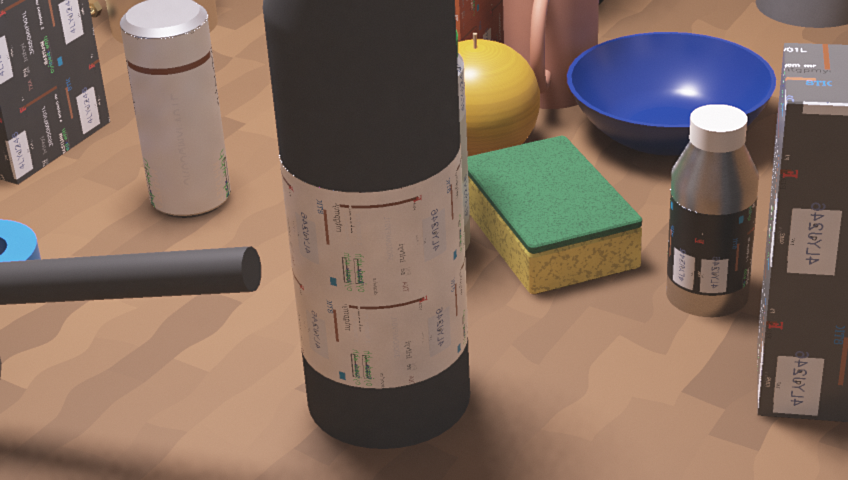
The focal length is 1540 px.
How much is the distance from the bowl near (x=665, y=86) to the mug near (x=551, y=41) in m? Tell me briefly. About 0.091 meters.
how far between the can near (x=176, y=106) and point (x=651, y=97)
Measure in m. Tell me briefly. It comes to 0.343 meters.
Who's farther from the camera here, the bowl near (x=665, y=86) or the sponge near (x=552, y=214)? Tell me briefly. The more distant is the bowl.
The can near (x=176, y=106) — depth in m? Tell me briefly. Looks like 0.944 meters.
